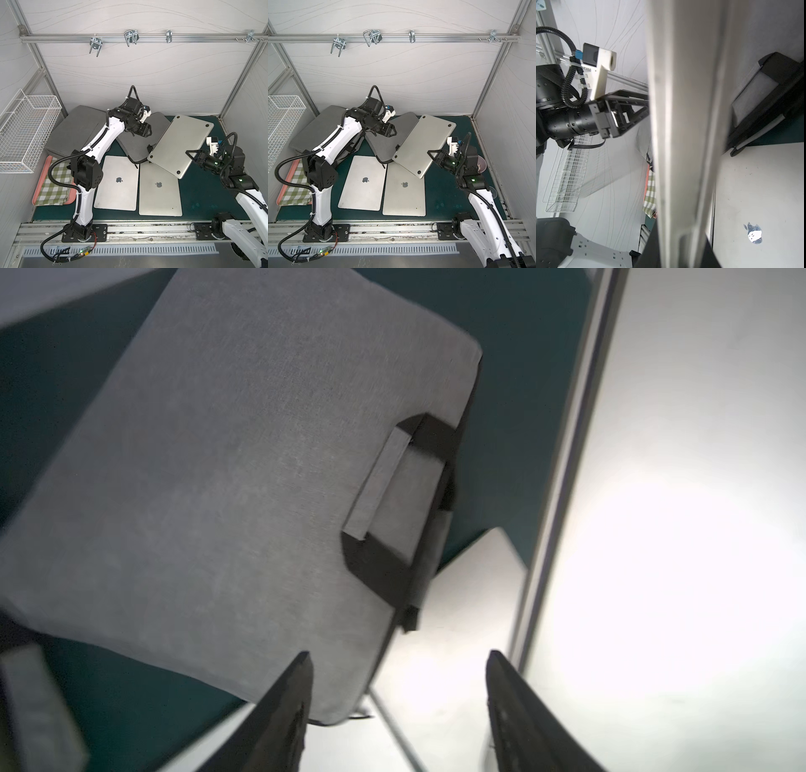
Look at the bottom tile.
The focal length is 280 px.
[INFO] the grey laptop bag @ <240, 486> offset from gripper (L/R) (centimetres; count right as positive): -13.2
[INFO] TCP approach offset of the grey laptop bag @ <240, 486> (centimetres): 15.6
